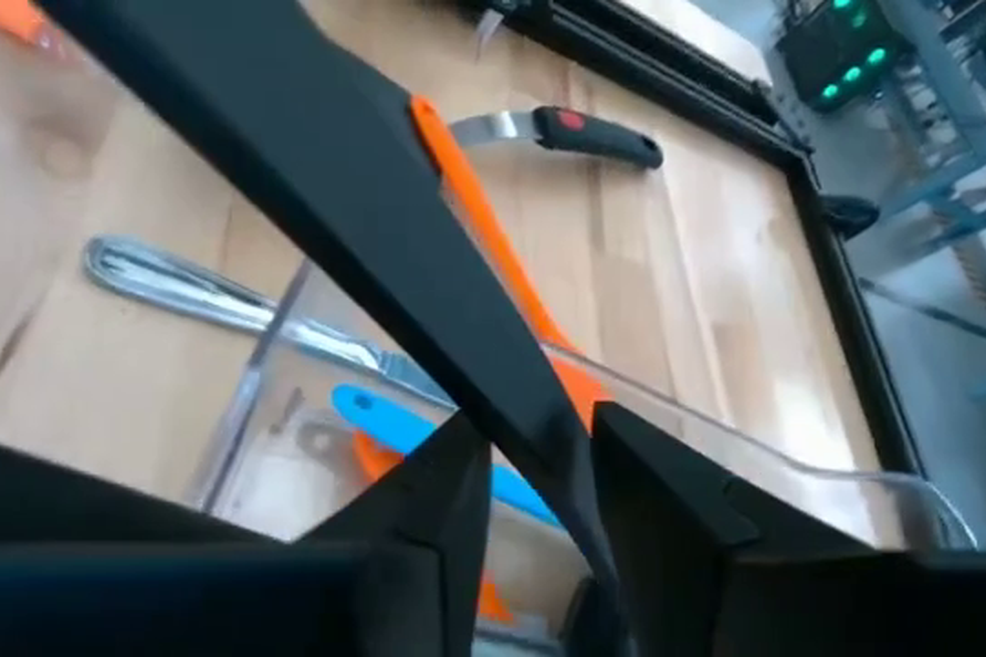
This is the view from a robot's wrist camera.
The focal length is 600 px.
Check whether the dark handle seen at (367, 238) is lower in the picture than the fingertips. no
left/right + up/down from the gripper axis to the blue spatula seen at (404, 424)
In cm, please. left 4.3 / down 5.5
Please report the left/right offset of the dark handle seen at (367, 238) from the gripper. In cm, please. left 2.4
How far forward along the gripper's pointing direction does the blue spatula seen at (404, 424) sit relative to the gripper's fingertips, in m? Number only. 0.094
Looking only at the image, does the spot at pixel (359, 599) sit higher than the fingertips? no
